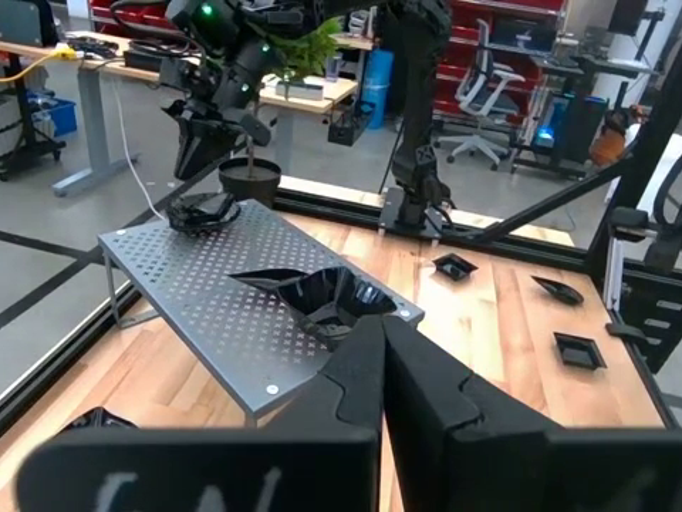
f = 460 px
how about the point at (x=171, y=312), is it farther than 340 mm from the camera
A: No
B: Yes
=> B
Depth to the point at (x=505, y=248), please.
A: 488 mm
B: 912 mm
=> B
Going by depth from the camera, is the point at (x=345, y=295) the nearer one relative to the point at (x=94, y=150)?
A: No
B: Yes
=> B
